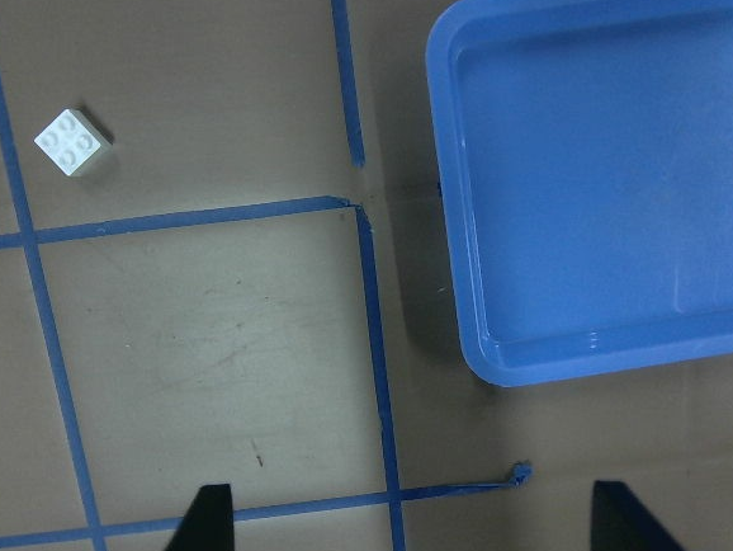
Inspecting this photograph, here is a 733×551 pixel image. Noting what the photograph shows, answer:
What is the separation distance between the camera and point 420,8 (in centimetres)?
39.7

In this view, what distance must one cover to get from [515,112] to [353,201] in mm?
130

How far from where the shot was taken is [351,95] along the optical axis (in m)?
0.41

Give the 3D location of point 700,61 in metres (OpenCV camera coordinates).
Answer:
(0.232, -0.149, 0.404)

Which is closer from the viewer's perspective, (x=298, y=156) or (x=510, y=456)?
(x=298, y=156)

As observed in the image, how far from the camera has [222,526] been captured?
0.14 m

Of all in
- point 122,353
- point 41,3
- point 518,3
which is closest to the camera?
point 518,3

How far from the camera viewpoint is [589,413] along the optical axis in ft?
1.51

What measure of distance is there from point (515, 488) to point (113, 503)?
0.32 metres

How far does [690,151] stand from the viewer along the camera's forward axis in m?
0.42

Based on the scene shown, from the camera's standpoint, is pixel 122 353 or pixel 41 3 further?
pixel 122 353

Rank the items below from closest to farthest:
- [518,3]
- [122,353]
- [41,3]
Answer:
[518,3] → [41,3] → [122,353]

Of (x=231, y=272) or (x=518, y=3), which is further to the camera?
(x=231, y=272)

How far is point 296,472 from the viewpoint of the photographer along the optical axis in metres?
0.47

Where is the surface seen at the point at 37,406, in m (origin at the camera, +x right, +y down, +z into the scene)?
(-0.253, 0.101, 0.453)

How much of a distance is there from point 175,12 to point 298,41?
0.08 m

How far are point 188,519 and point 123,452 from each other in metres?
0.38

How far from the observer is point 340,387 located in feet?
1.49

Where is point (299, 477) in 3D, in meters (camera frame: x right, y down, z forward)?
(-0.053, 0.162, 0.469)

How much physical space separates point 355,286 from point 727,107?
0.962 ft

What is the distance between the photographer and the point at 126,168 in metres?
0.42

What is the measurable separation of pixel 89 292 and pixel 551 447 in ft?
1.23

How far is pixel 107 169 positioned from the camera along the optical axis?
41.7 cm
